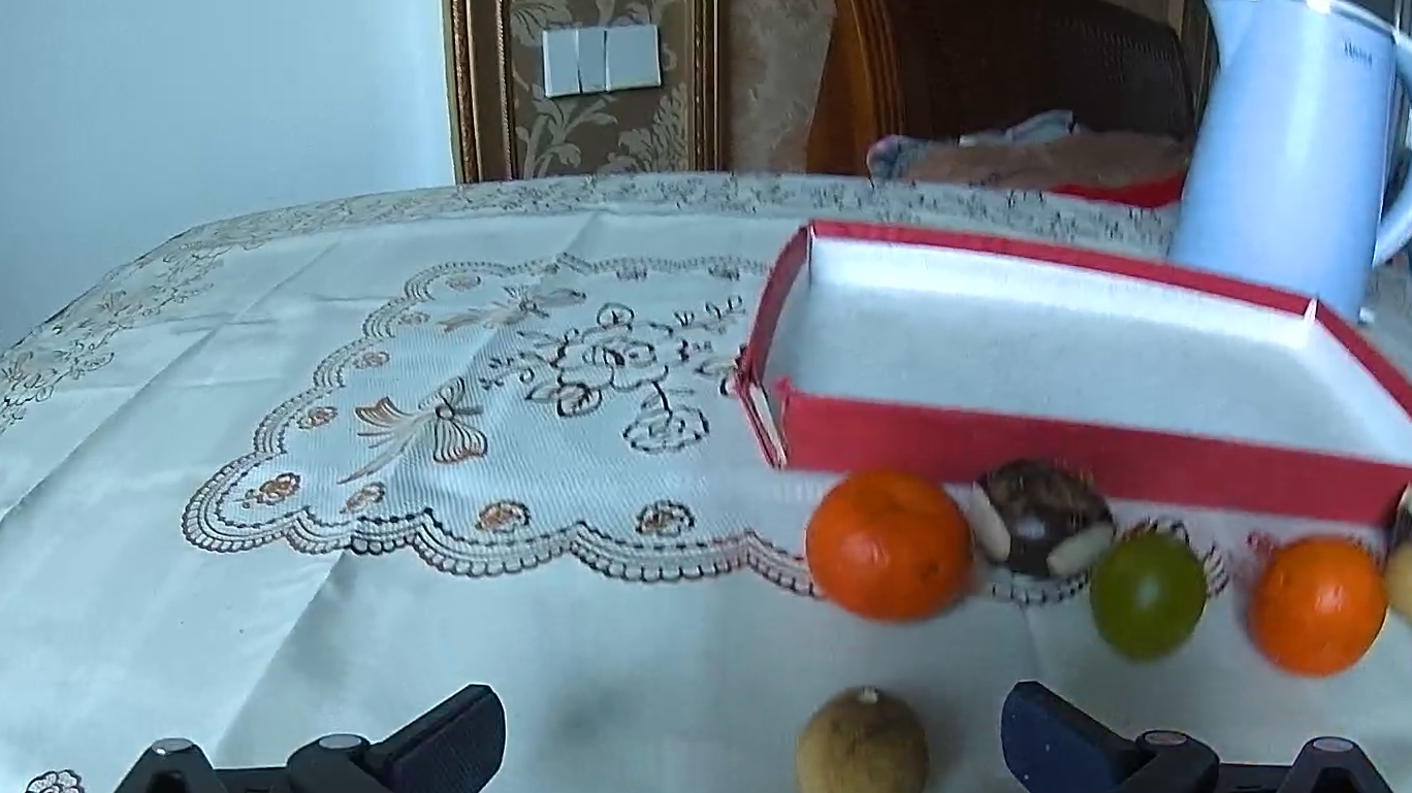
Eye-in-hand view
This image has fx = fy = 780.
- A curtain drawn across the picture starting from the left side would cover which first, the orange @ (892, 549) or the green fruit @ (1150, 591)? Answer in JSON.
- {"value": "the orange"}
- If the image is given a quarter turn clockwise, would the small brown round fruit @ (863, 749) end up above or below the green fruit @ (1150, 591)? Answer in JSON.
- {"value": "above"}
